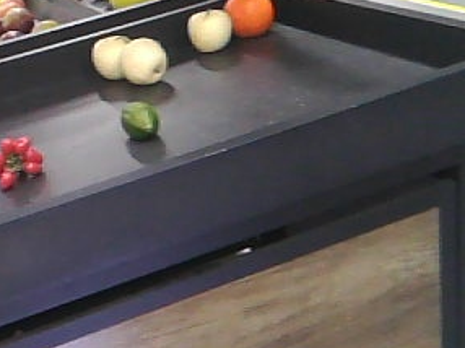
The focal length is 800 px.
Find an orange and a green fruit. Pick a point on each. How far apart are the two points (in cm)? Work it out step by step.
Orange: pixel (252, 10), depth ≈ 151.9 cm
Green fruit: pixel (140, 119), depth ≈ 117.4 cm
Gap in the image plane ≈ 34.7 cm
Depth gap = 151.9 - 117.4 = 34.5 cm
Straight-line distance = √(gap in the image plane² + depth gap²) = √(34.7² + 34.5²) = 48.9 cm
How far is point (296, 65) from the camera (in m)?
1.35
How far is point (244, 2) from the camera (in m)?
1.52
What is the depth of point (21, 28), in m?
1.84
